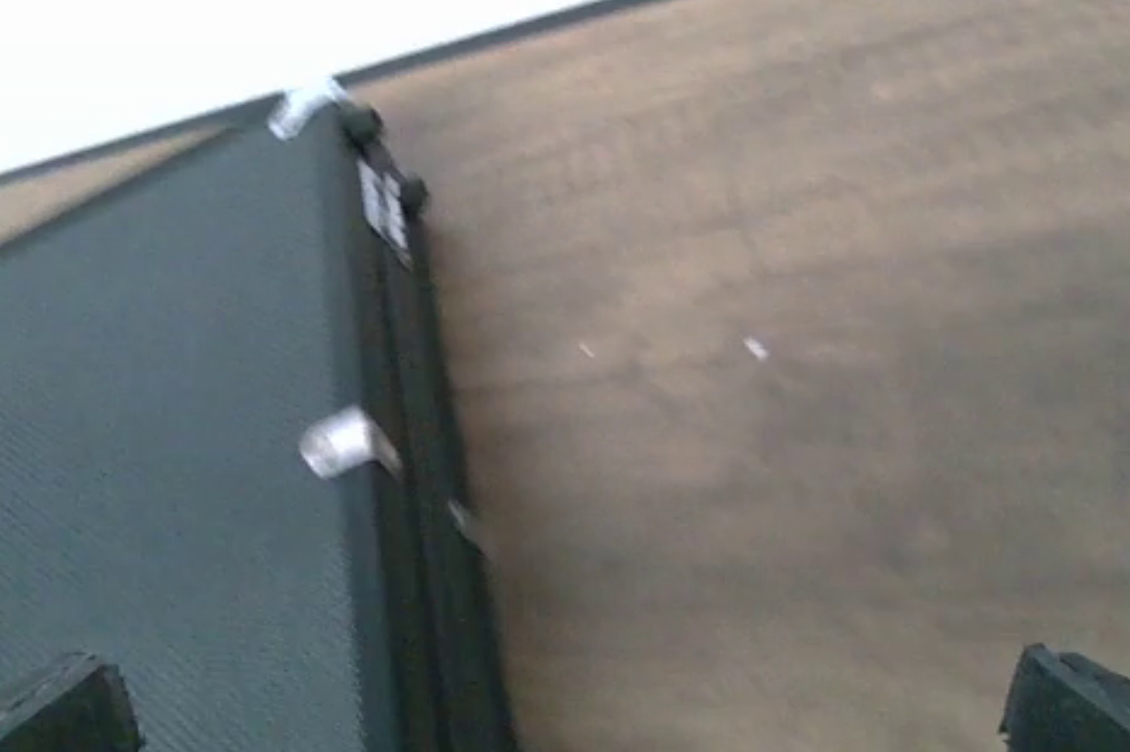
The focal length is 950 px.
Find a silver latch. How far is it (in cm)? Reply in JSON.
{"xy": [347, 442], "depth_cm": 21.7}
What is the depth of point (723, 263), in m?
0.284
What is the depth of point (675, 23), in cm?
35.6
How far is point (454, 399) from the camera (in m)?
0.296
